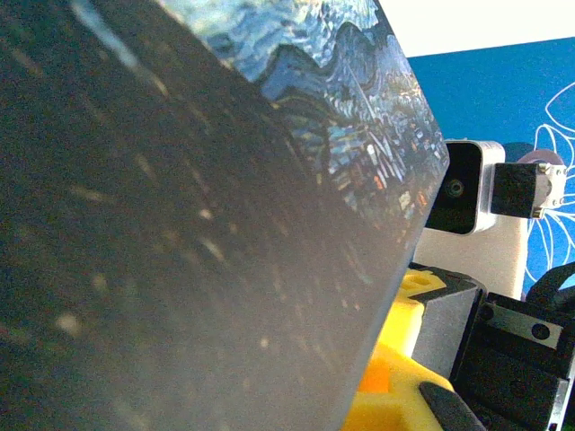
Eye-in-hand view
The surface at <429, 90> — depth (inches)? 23.7
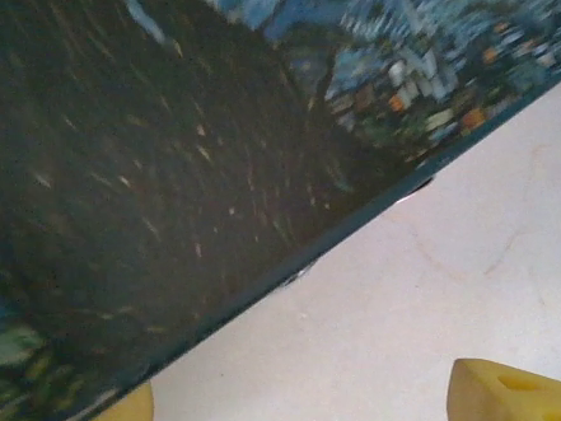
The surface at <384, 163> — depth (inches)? 3.2
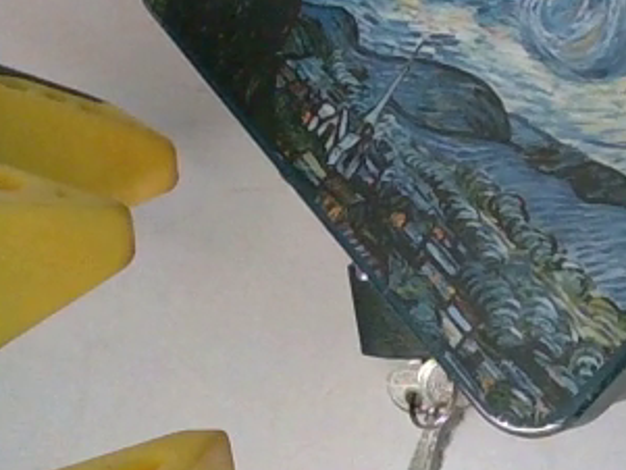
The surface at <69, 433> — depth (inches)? 14.2
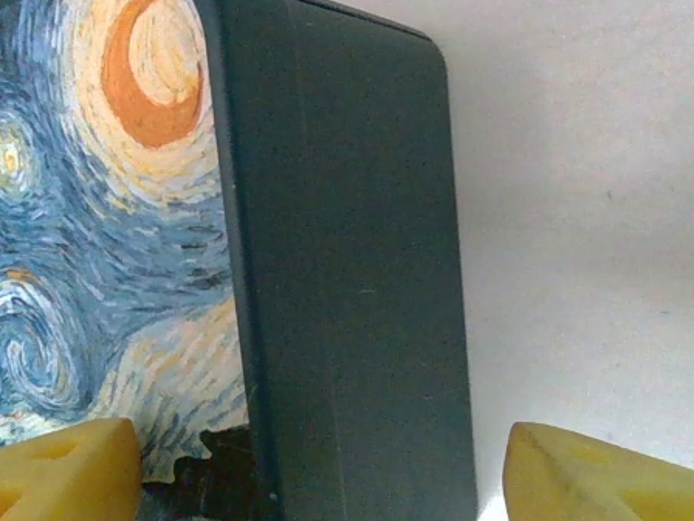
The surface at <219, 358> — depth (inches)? 3.1
